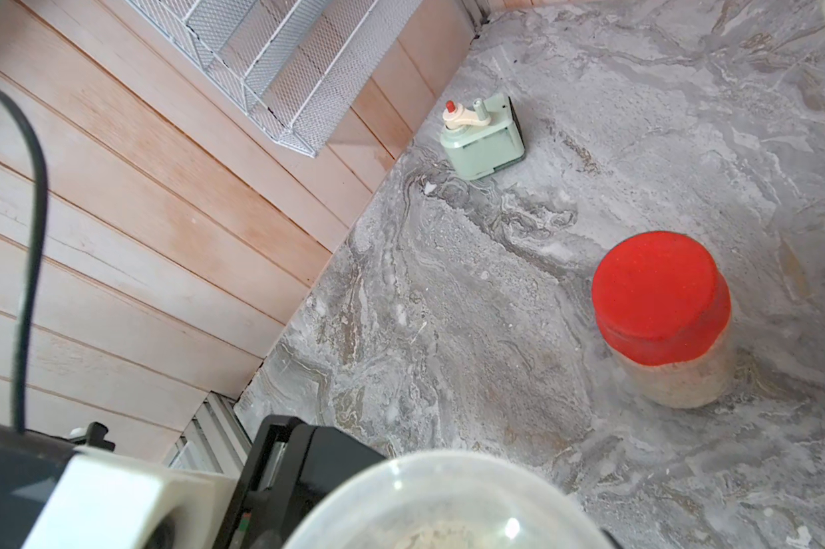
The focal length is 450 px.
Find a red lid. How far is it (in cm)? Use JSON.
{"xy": [659, 291], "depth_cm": 24.4}
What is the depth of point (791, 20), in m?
0.416
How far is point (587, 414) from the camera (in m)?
0.367
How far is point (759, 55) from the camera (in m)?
0.419
